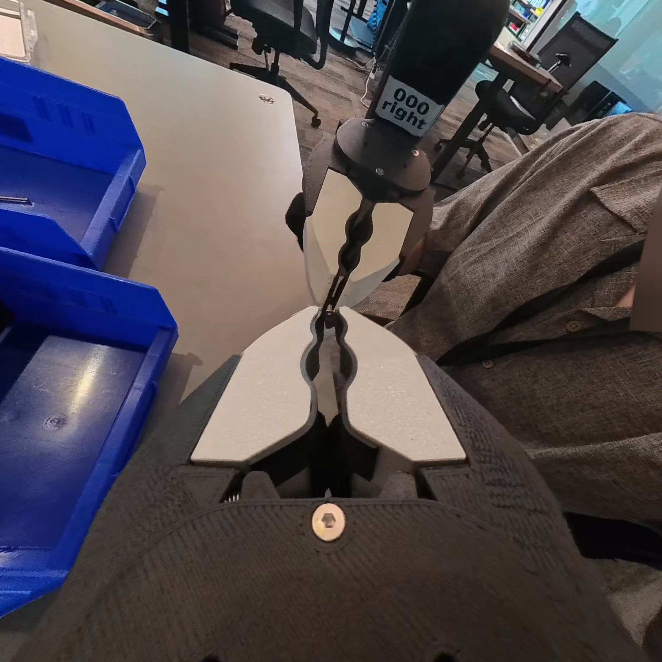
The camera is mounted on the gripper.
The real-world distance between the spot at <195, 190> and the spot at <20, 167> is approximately 20.4 cm.
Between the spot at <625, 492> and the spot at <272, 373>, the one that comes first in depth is the spot at <272, 373>.
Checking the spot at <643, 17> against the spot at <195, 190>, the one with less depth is the spot at <195, 190>.
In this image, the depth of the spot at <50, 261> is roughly 22.4 cm.
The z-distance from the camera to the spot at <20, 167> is 35.7 cm.
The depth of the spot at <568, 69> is 202.2 cm.
